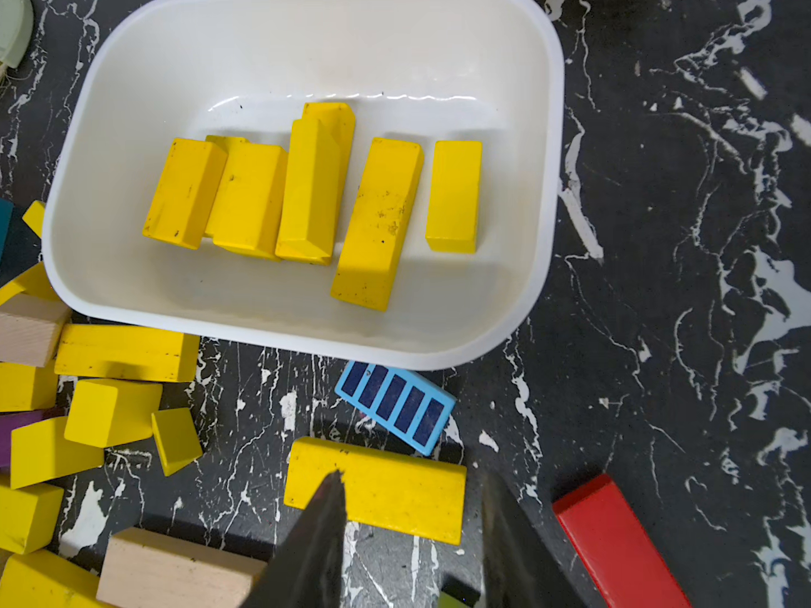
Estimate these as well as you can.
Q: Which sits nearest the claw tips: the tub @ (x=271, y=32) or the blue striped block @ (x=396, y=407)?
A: The blue striped block.
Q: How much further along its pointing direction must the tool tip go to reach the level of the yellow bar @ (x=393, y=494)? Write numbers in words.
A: Two inches.
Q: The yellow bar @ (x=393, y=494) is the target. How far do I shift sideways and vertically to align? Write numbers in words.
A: Zero inches left, three inches down.
